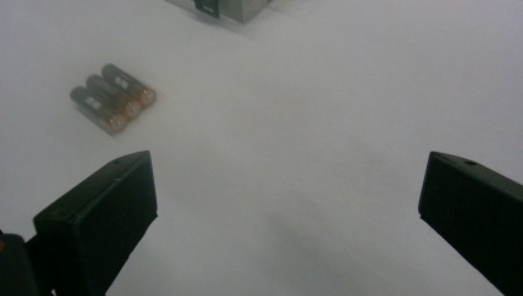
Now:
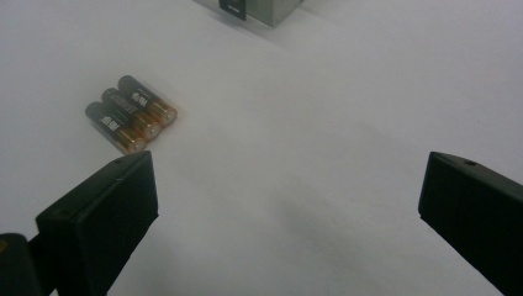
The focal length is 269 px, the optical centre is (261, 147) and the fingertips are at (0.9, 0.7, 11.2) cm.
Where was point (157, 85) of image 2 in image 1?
[137, 72]
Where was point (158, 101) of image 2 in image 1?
[138, 84]
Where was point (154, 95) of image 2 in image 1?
[135, 79]
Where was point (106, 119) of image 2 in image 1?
[90, 99]
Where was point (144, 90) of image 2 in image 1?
[126, 75]
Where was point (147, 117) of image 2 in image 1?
[128, 98]
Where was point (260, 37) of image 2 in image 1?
[233, 32]
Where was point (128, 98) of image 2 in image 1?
[111, 82]
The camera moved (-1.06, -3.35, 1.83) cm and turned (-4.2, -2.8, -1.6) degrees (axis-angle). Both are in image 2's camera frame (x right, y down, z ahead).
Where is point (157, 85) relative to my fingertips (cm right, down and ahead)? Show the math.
Match in image 1: (137, 72)
Lens distortion: small
Without the rotation = (137, 72) rotated by (4.2, 2.8, 1.6) degrees = (152, 49)
Shift in y = 49 - 85 = -36 px
Pixels from centre = 49 - 147 = -98 px
Depth = (focal length * move down - pixels from centre * move ahead) / shift = (269 * (-3.35) - (-98) * 1.83) / (-36) = (-901.15 - (-179.34)) / (-36) = -721.81 / (-36) = 20.1 cm
Right of the camera = (x - centre x) * depth / focal length = (157 - 261) * 20.1 / 269 = -7.8 cm
Down from the camera = (y - centre y) * depth / focal length = (85 - 147) * 20.1 / 269 = -4.6 cm
From the fingertips = (right, down, depth) - fingertips = (-7.8, -4.6, 20.1) - (0.9, 0.7, 11.2) = (-8.7, -5.3, 8.9) cm
Would the fingertips close on that exact spot? no
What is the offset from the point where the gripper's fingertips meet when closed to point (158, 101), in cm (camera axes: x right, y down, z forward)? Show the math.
Match in image 1: (138, 84)
Lens distortion: small
Without the rotation = (138, 84) rotated by (4.2, 2.8, 1.6) degrees = (153, 61)
Shift in y = 61 - 101 = -40 px
Pixels from centre = 61 - 147 = -86 px
Depth = (focal length * move down - pixels from centre * move ahead) / shift = (269 * (-3.35) - (-86) * 1.83) / (-40) = (-901.15 - (-157.38)) / (-40) = -743.77 / (-40) = 18.6 cm
Right of the camera = (x - centre x) * depth / focal length = (158 - 261) * 18.6 / 269 = -7.1 cm
Down from the camera = (y - centre y) * depth / focal length = (101 - 147) * 18.6 / 269 = -3.2 cm
From the fingertips = (right, down, depth) - fingertips = (-7.1, -3.2, 18.6) - (0.9, 0.7, 11.2) = (-8.0, -3.9, 7.4) cm
Would the fingertips close on that exact spot? no
